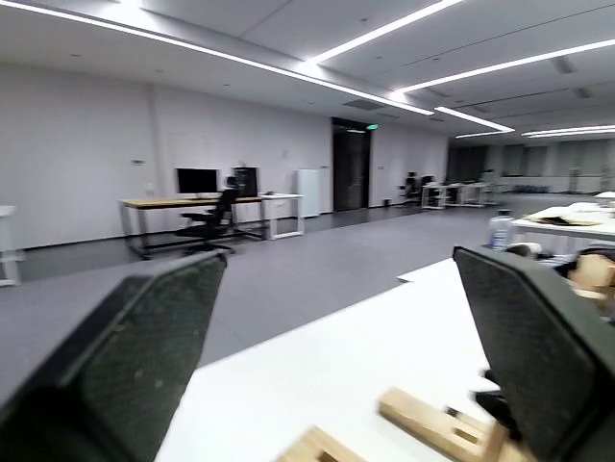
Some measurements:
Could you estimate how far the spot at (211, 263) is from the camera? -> 8.5 cm
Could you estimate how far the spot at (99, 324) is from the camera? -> 5.4 cm
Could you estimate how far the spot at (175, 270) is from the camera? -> 6.9 cm
